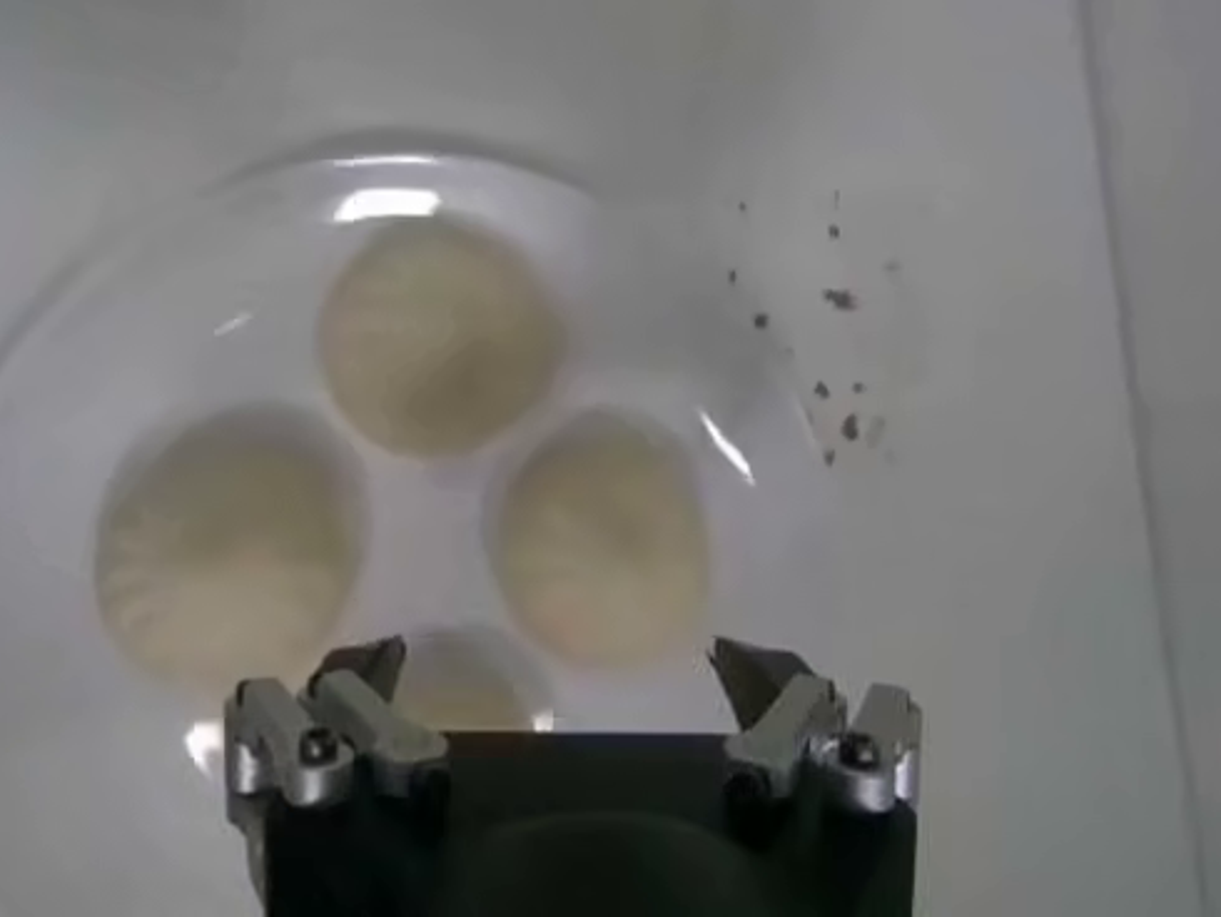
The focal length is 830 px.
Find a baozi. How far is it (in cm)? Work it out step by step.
Pixel: (442, 337)
Endpoints: (340, 407), (527, 266)
Size in pixels = √((527 − 340)² + (407 − 266)²) = 234 px
Actual size ≈ 8.8 cm
Depth = focal length × actual size / size in pixels = 830 × 8.8 / 234 = 31.2 cm
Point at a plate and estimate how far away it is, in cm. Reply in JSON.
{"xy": [16, 502], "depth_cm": 26.8}
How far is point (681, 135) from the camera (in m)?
0.346
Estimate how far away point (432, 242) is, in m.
0.307
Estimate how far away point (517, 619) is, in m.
0.308
